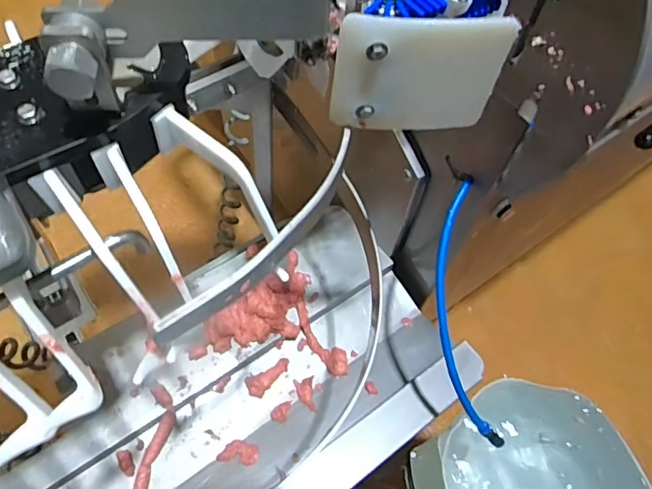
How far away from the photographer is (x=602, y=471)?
778 mm

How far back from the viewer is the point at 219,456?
885 mm

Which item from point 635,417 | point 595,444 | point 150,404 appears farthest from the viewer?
point 635,417

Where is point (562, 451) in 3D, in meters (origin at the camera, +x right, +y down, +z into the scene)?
(0.368, 0.323, 0.808)

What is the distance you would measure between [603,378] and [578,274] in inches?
13.49

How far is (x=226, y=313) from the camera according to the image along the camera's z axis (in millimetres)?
914

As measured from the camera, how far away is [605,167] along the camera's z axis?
1.39 m

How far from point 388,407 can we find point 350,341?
5.87 inches

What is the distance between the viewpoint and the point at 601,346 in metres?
1.69

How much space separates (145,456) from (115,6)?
0.74 meters

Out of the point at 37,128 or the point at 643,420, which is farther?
the point at 643,420

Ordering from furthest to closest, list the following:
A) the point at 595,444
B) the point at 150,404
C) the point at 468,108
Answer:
1. the point at 150,404
2. the point at 595,444
3. the point at 468,108

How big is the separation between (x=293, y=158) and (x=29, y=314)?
75.2 centimetres

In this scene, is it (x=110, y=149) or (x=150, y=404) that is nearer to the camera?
(x=110, y=149)

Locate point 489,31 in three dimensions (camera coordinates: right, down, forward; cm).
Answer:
(12.6, -16.4, 39.6)

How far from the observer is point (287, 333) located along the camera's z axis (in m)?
0.95

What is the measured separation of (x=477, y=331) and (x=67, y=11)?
1.61 meters

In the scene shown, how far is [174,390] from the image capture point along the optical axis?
89.1cm

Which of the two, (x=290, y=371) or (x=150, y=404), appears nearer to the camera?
(x=150, y=404)

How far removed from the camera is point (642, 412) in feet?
5.34

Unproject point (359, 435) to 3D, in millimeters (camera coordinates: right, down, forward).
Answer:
(59, 333, 900)

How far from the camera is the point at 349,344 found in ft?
3.30

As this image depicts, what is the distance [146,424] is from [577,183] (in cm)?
118.8
